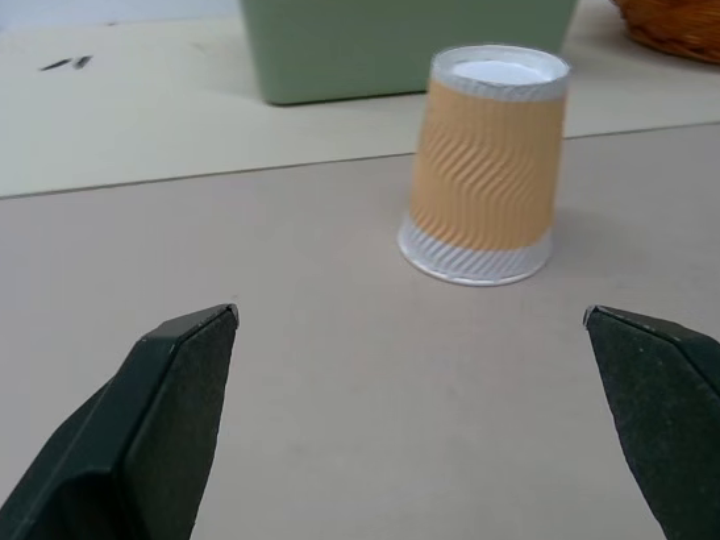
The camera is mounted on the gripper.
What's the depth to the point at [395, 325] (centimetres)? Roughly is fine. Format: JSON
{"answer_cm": 21}
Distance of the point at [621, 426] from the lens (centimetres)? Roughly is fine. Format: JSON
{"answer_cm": 9}
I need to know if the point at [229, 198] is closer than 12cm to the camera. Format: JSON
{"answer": false}
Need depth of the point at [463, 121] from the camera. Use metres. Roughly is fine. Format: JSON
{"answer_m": 0.20}
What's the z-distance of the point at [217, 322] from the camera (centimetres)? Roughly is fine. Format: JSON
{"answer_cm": 9}
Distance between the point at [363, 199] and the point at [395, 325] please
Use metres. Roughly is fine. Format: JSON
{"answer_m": 0.10}
